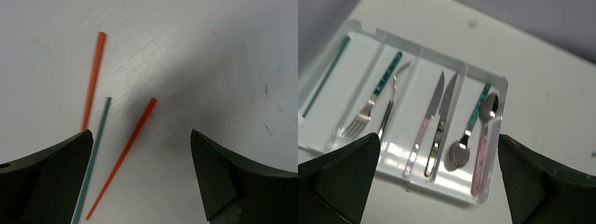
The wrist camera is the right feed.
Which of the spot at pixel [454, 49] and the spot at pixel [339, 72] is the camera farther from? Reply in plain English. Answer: That would be the spot at pixel [454, 49].
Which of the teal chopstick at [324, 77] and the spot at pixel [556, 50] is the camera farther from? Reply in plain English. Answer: That would be the spot at pixel [556, 50].
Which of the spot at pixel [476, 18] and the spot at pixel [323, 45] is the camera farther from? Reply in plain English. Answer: That would be the spot at pixel [476, 18].
